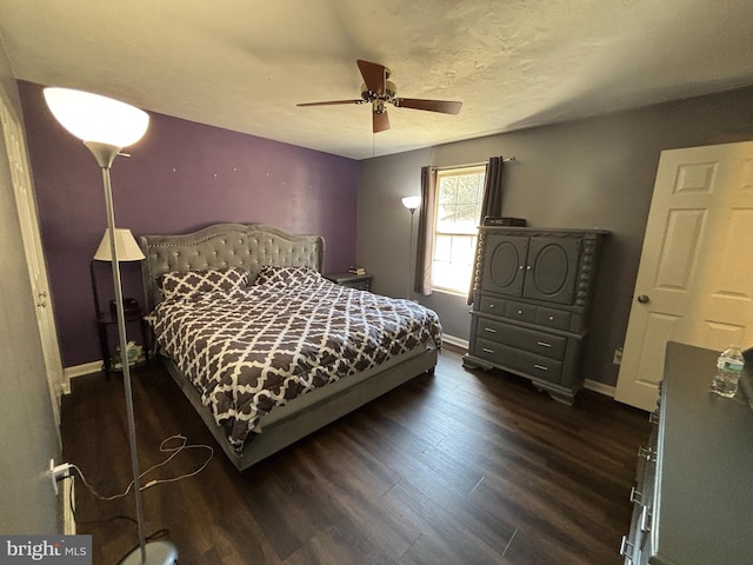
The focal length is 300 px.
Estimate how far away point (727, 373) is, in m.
1.19
